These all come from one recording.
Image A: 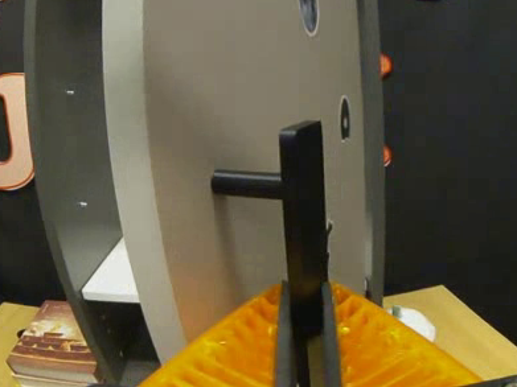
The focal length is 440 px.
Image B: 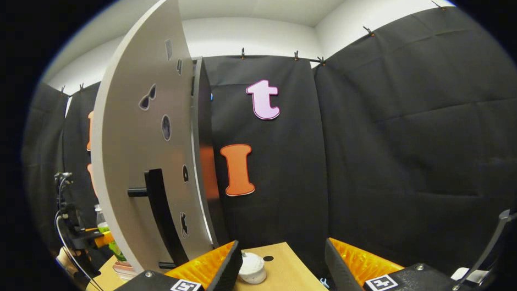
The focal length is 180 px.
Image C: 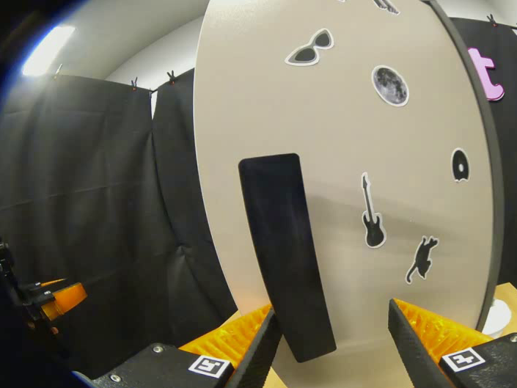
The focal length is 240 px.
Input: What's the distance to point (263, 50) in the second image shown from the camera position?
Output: ~128.0 centimeters
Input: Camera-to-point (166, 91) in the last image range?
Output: ~94.6 centimeters
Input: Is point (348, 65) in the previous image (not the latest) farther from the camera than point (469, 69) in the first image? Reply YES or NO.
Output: YES
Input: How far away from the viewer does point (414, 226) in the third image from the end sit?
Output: ~57.9 centimeters
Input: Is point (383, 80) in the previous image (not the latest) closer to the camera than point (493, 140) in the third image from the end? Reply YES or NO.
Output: NO
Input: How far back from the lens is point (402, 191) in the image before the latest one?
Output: ~58.4 centimeters
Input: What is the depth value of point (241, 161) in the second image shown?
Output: ~106.2 centimeters
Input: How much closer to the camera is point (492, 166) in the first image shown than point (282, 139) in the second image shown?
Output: 55.4 centimeters
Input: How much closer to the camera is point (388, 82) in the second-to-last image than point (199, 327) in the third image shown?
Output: 36.0 centimeters
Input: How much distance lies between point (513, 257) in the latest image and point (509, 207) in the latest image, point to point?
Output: ~27.1 centimeters
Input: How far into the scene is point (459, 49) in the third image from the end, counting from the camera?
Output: ~50.4 centimeters
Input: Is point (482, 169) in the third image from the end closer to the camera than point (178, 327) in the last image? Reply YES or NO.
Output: YES
